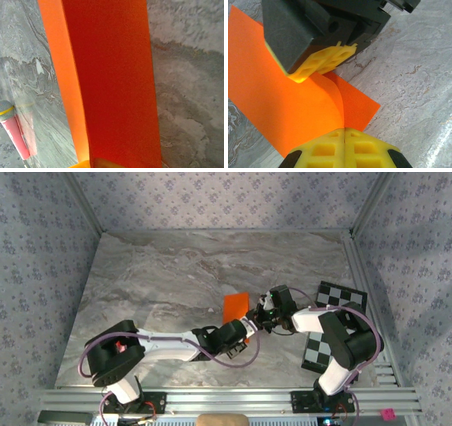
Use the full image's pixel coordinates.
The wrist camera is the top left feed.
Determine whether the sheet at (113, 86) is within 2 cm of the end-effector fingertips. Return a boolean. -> False
